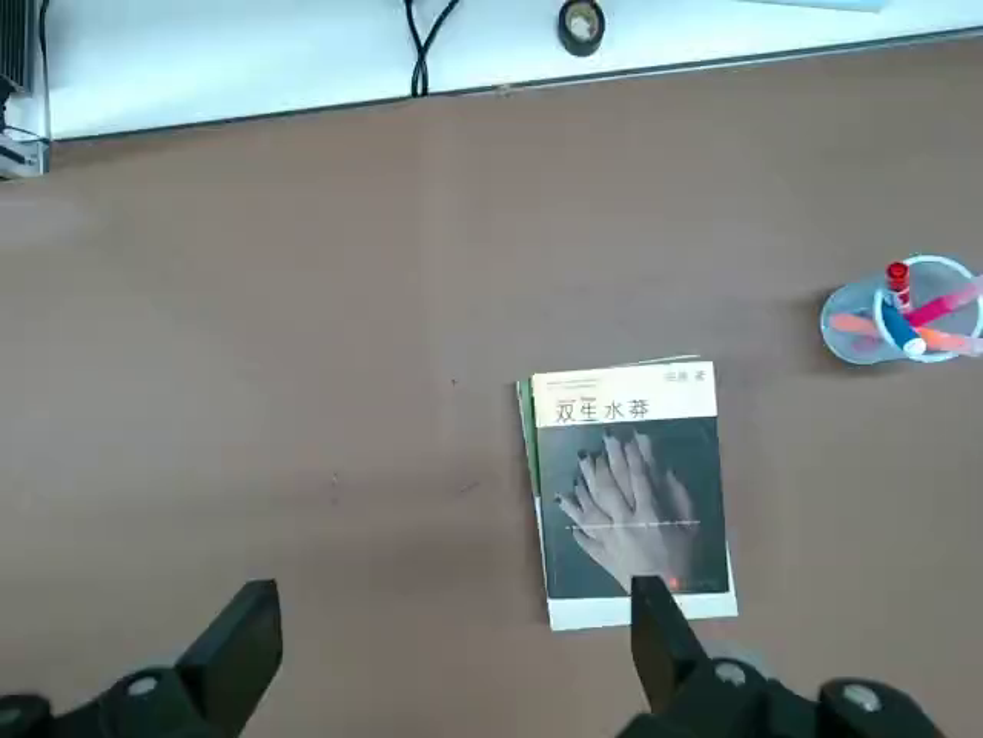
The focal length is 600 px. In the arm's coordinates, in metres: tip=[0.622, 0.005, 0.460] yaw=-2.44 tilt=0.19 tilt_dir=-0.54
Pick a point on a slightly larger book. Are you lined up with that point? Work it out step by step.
Slightly larger book: at (633, 508)
Spot straight below the gripper: (515, 454)
Offset right in the picture ≈ 0.110 m
Offset up in the picture ≈ -0.045 m
Picture right, in the arm's axes = (cos(yaw), sin(yaw)) = (cos(-2.44), sin(-2.44)) = (-0.764, -0.645)
Picture up, in the arm's axes = (-sin(yaw), cos(yaw)) = (0.645, -0.764)
Move = offset right · picture right + offset up · picture up = 0.110 · (-0.764, -0.645) + (-0.045) · (0.645, -0.764) = (-0.113, -0.037) m
Goal = tip + move = (0.622, 0.005) + (-0.113, -0.037) = (0.509, -0.032) m
Distance to move = √((-0.113)² + (-0.037)²) = 0.119 m
Lined up (within 0.02 m)? 0.119 ≥ 0.02, so no
